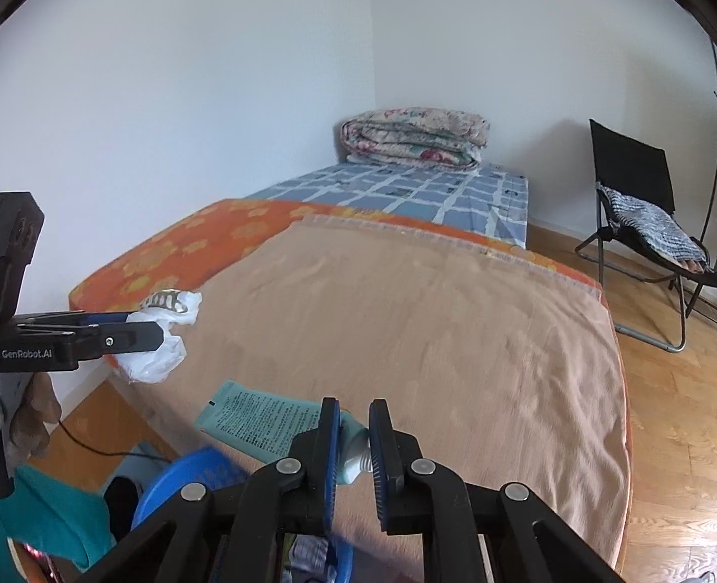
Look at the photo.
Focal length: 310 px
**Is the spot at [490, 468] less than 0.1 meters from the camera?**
no

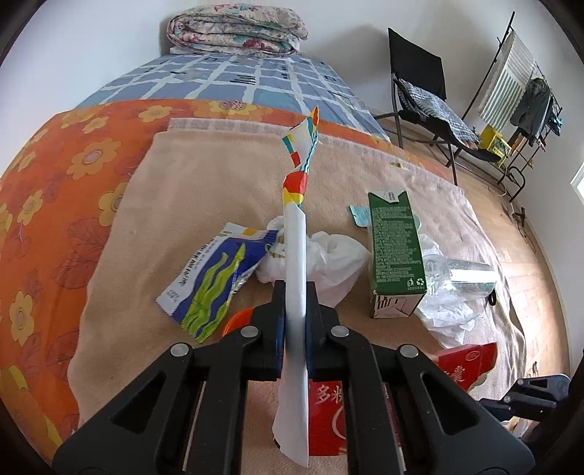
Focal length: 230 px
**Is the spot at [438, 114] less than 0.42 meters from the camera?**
no

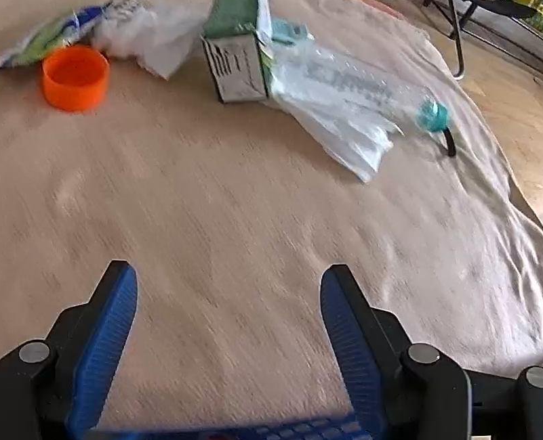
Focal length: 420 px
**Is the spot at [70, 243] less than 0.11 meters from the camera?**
no

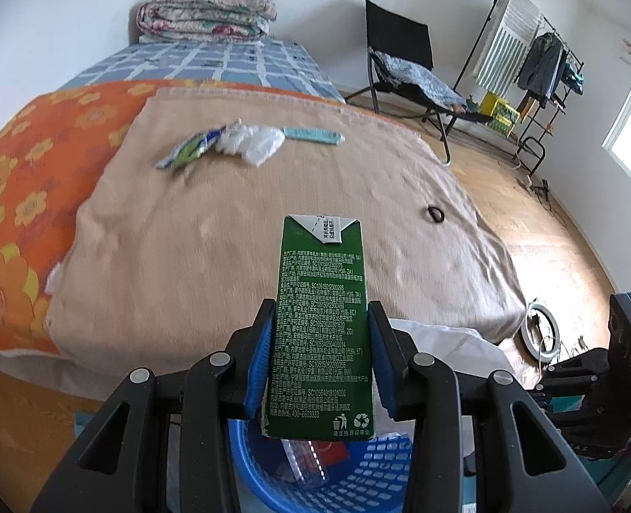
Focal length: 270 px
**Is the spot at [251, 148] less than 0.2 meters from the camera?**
no

